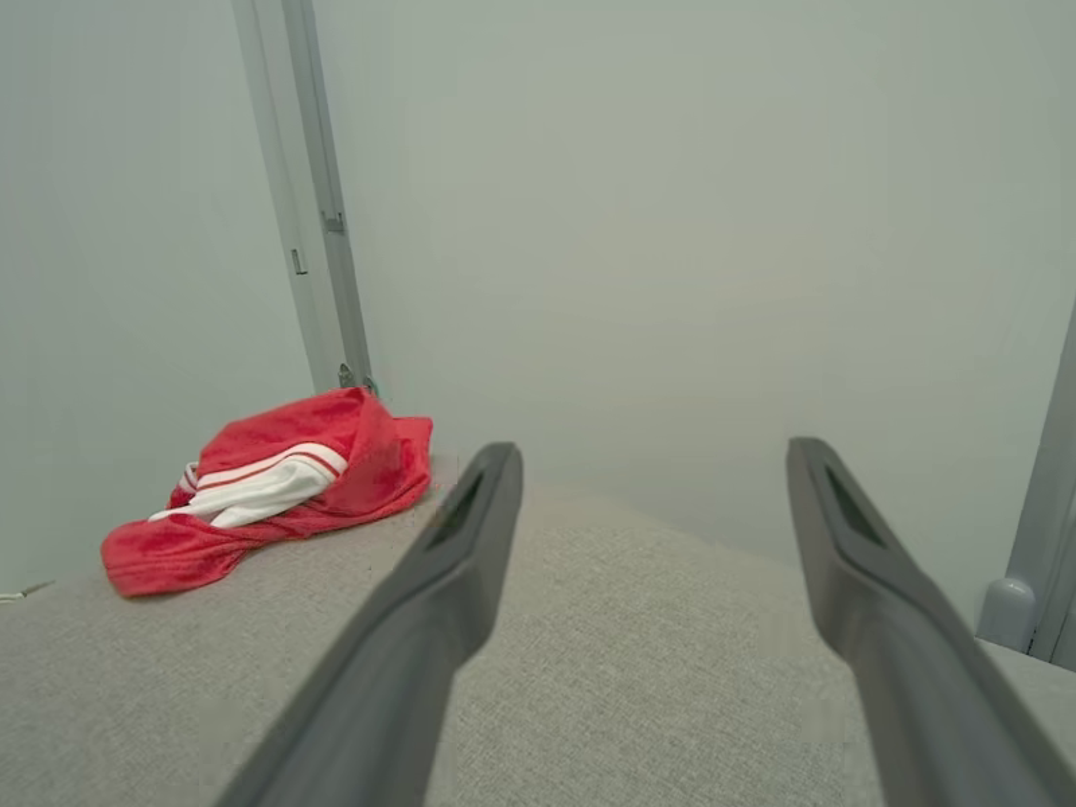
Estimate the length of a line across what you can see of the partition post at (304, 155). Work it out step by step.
Physical span ≈ 9.5 cm
Opposite edges: (267, 162), (334, 151)
Span in pixels = √((334 − 267)² + (162 − 151)²) = 68 px
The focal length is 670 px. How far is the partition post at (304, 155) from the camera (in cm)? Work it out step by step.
Depth = focal length × physical span / span in pixels = 670 × 9.5 / 68 = 93.6 cm
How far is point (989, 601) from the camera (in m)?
0.612
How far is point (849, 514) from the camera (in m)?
0.090
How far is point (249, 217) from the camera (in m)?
0.883
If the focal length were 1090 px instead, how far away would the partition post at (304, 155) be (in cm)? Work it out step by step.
Depth = focal length × physical span / span in pixels = 1090 × 9.5 / 68 = 152.3 cm
